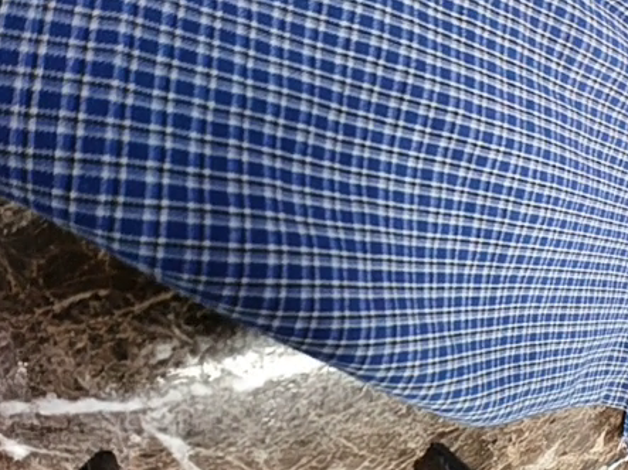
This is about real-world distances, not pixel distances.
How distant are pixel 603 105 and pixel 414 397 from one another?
128 mm

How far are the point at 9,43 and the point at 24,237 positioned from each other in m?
0.05

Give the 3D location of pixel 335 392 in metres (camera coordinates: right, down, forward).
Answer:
(0.007, 0.047, 0.140)

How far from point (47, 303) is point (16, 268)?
0.45 inches

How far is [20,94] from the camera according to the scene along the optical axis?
0.238ft

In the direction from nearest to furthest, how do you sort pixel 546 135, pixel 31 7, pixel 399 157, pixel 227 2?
pixel 31 7 < pixel 227 2 < pixel 399 157 < pixel 546 135

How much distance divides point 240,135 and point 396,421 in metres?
0.11

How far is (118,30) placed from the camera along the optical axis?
83mm

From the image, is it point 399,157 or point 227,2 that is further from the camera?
point 399,157

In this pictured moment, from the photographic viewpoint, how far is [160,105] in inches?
3.54

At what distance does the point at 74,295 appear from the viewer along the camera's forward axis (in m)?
0.10

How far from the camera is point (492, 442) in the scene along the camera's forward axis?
0.585ft

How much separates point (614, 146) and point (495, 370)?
10.0 centimetres

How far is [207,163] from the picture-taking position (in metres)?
0.10

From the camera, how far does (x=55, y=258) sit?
0.10 m

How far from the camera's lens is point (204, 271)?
97 millimetres

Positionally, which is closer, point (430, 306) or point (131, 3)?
point (131, 3)

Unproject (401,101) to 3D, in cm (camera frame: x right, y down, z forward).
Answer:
(2.4, -3.5, 12.5)

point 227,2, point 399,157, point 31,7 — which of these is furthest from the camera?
point 399,157

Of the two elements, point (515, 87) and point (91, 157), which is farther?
point (515, 87)

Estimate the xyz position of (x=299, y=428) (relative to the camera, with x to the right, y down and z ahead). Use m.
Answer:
(-0.003, 0.058, 0.138)

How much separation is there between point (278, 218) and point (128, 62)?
47 mm

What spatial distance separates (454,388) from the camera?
5.56 inches
